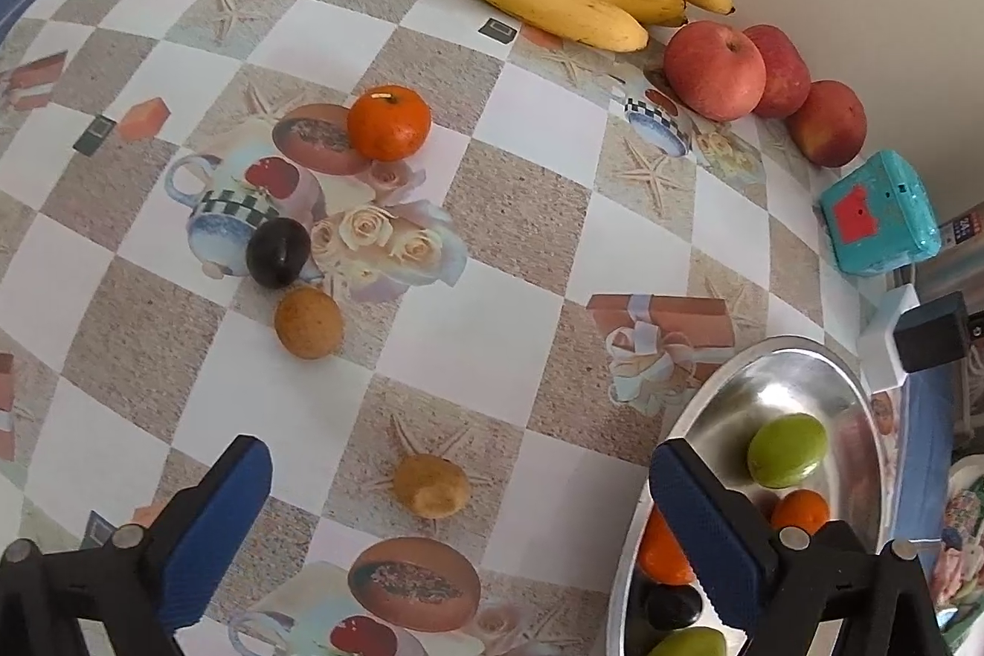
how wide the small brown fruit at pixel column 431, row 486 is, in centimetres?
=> 2.8
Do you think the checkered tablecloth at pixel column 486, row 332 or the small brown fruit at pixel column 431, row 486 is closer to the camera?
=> small brown fruit
